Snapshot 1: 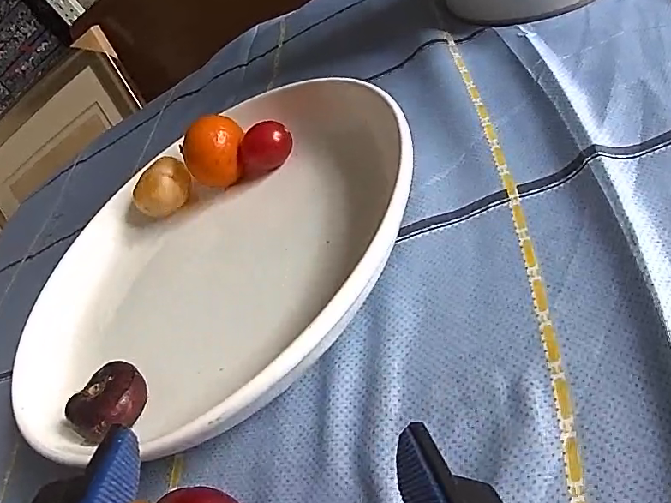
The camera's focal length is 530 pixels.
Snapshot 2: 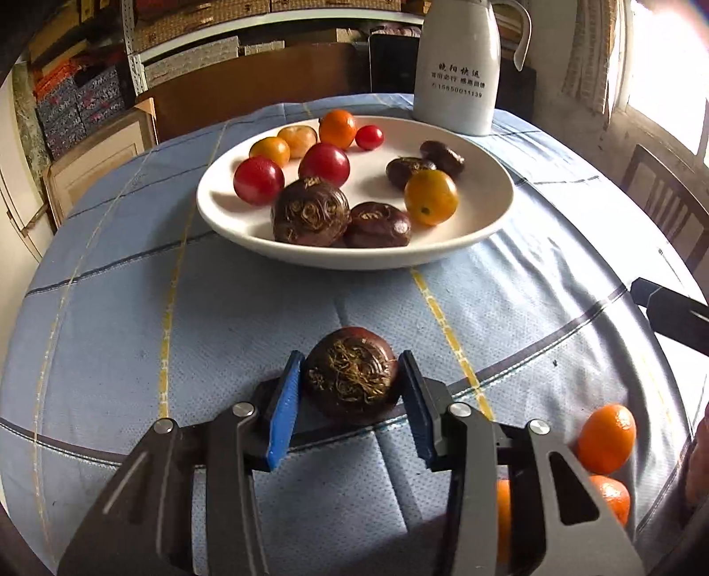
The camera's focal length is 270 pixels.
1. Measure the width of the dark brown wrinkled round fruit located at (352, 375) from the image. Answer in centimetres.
3.8
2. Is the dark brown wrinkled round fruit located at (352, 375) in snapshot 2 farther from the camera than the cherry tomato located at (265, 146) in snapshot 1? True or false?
false
